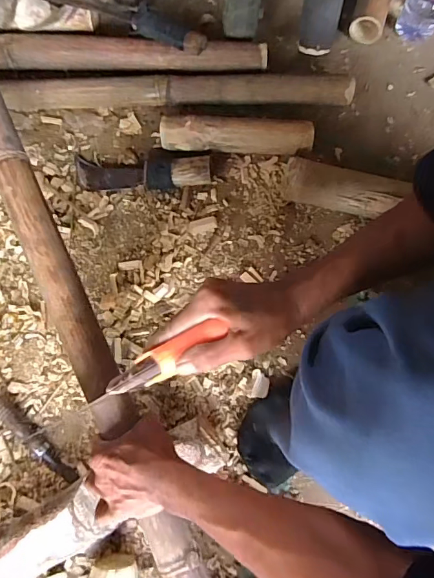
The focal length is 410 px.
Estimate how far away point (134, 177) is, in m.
0.671
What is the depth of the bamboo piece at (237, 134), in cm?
69.4
